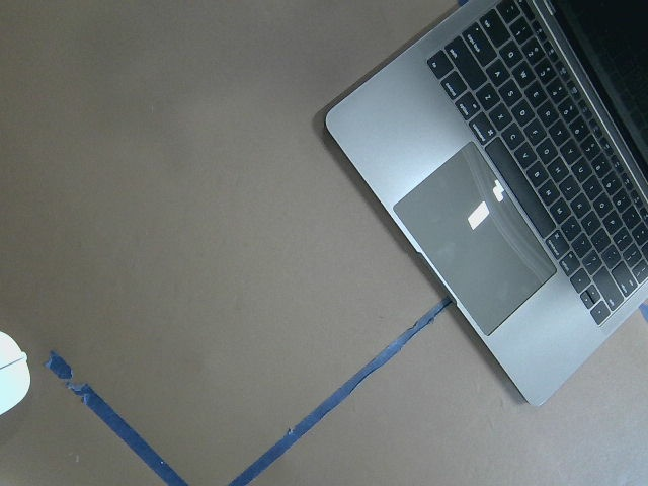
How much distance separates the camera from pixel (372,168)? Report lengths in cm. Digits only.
35.4
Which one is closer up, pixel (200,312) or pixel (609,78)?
pixel (200,312)
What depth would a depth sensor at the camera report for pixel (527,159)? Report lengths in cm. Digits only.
38.7
